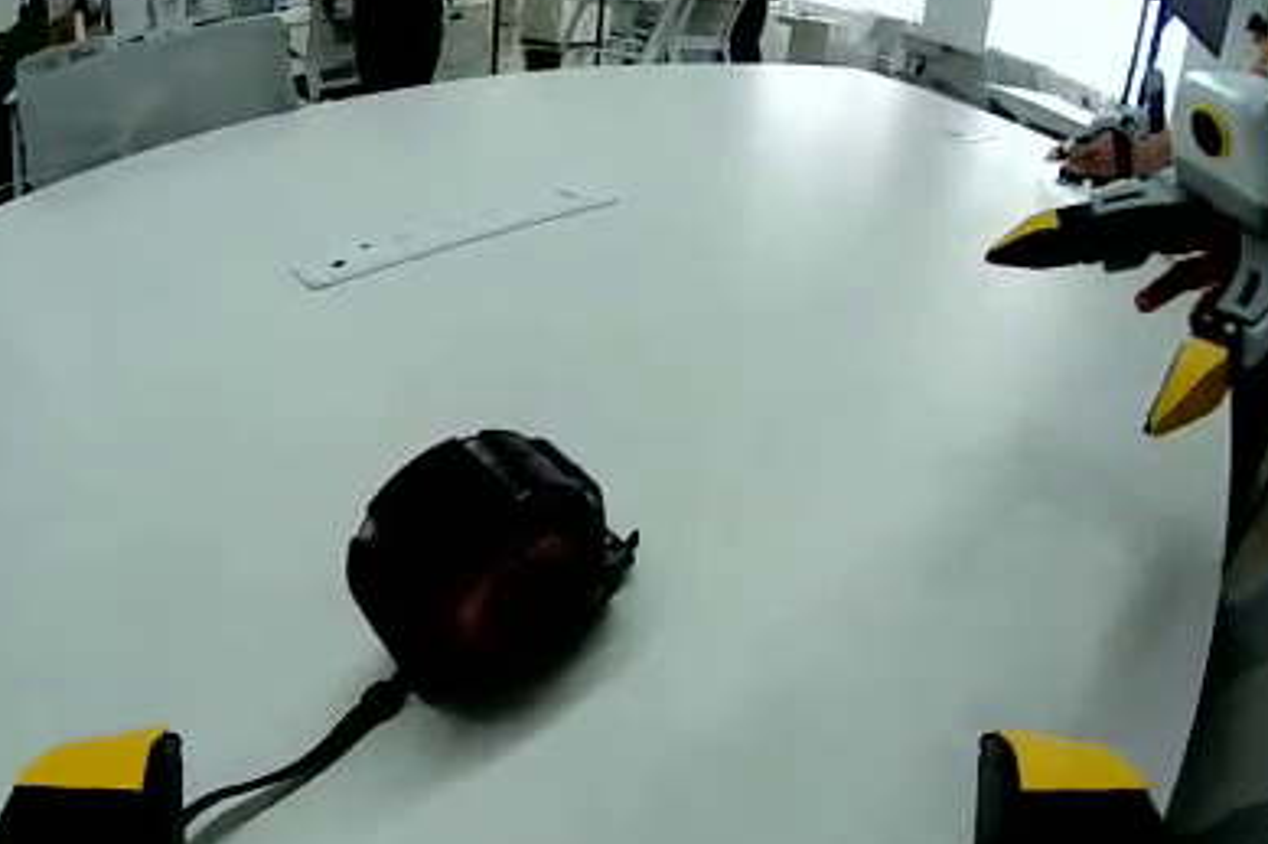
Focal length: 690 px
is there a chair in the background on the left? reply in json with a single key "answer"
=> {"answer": "yes"}
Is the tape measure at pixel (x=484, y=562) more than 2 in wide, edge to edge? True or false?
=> True
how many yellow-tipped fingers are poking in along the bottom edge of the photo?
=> two
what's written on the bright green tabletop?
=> the tabletop isn't green, it's white
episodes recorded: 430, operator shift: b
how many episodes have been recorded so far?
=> 430 episodes
